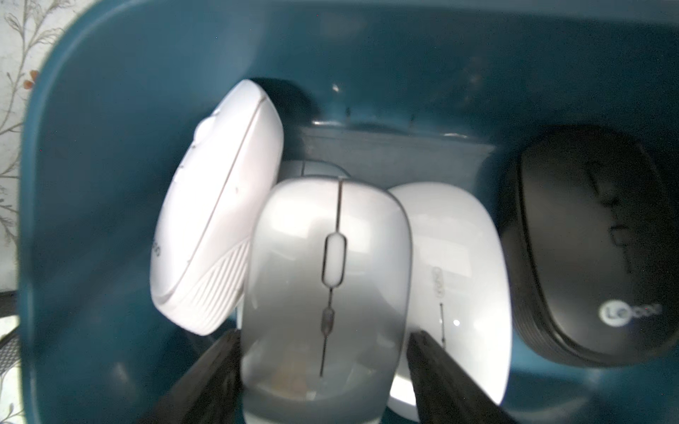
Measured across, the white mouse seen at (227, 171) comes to 3.1 cm.
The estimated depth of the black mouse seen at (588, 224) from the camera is 10.0 cm.
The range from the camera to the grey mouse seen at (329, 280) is 8.7 cm.
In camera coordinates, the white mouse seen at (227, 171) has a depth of 8.2 cm.
